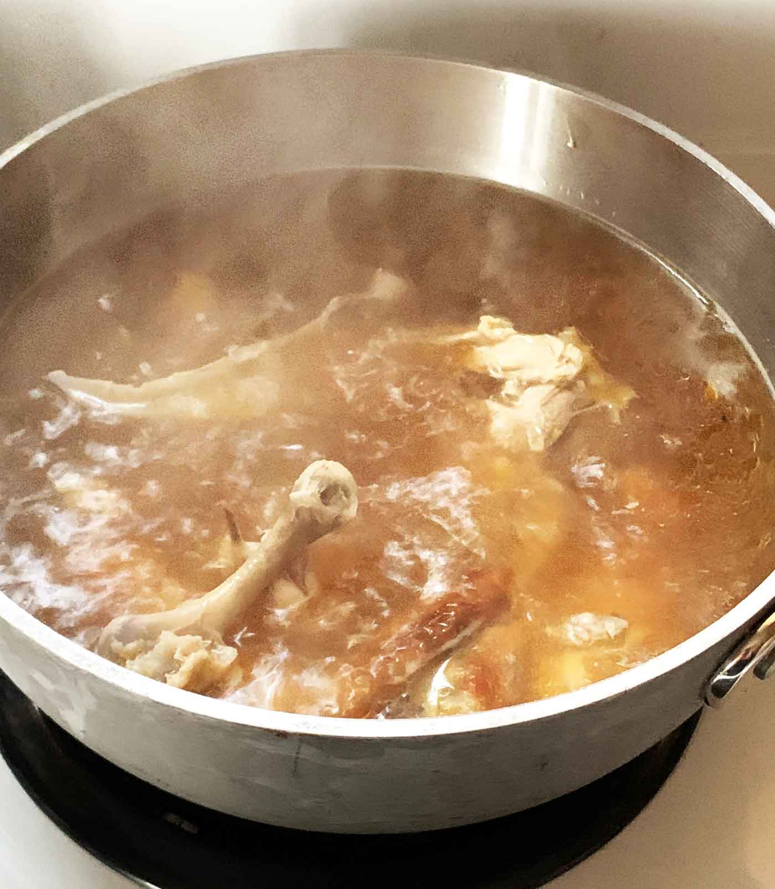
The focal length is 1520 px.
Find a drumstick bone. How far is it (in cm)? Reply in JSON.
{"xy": [255, 574], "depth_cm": 46.8}
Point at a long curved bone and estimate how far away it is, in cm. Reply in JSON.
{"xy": [221, 371], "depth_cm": 53.9}
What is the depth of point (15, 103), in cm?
65.0
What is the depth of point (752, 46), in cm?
61.3
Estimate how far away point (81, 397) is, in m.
0.53
